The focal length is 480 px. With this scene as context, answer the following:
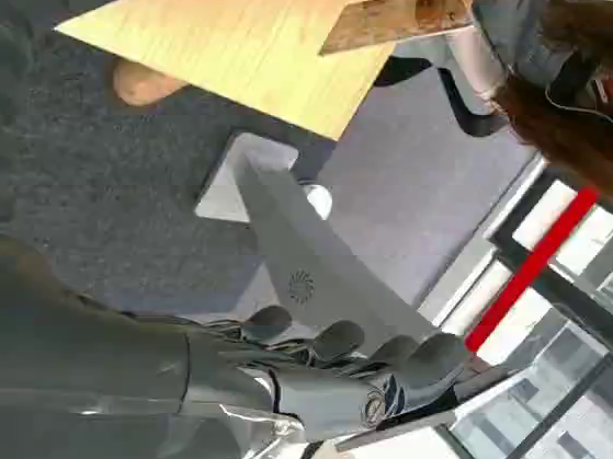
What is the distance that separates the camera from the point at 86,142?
4.452 feet

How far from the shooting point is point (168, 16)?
1.396 feet

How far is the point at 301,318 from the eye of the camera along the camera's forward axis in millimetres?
1388

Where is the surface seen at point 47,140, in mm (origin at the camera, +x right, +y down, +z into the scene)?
(-679, -235, 1293)

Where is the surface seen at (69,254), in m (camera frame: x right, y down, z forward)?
(-0.743, 0.079, 1.549)

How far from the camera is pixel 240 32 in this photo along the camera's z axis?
0.48m

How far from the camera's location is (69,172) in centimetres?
138.2

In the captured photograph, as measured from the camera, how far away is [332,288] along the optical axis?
1331 millimetres

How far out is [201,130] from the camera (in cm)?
156.2

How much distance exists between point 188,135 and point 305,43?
108.2cm

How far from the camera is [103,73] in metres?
1.27

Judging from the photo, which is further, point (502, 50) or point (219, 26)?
point (502, 50)

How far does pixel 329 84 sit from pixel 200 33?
0.19 meters

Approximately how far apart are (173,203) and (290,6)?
1.27 metres

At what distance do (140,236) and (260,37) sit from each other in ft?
4.31

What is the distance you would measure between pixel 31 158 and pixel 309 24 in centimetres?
106.2

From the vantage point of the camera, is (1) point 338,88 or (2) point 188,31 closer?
(2) point 188,31

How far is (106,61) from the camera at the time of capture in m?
1.25

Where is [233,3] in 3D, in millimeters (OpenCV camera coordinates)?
(-69, -215, 454)

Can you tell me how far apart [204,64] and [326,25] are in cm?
15.3

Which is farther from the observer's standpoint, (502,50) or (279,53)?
(502,50)
